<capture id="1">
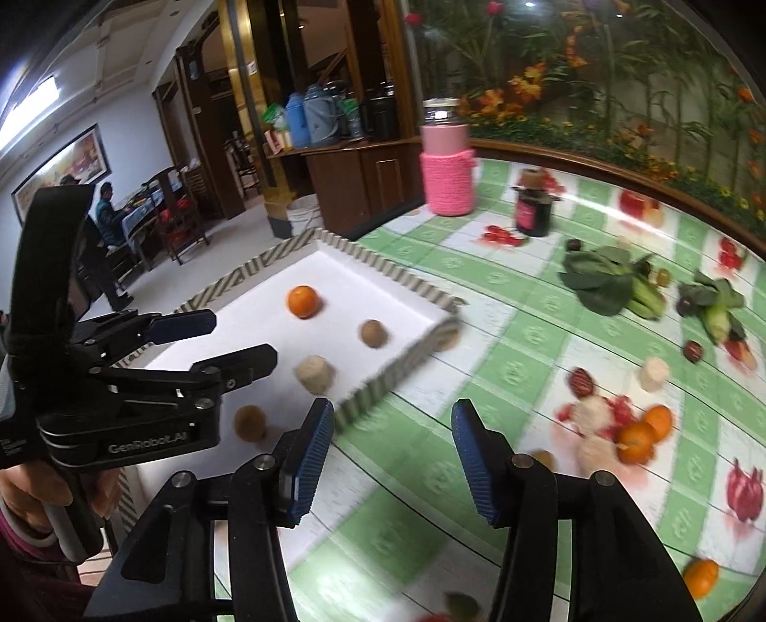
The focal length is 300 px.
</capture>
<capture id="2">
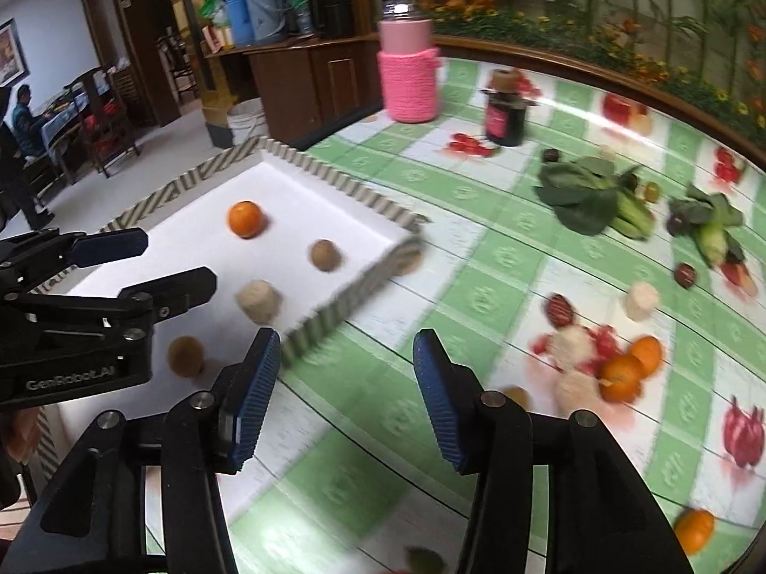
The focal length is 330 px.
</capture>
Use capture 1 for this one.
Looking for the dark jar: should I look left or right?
right
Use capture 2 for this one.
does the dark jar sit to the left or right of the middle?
right
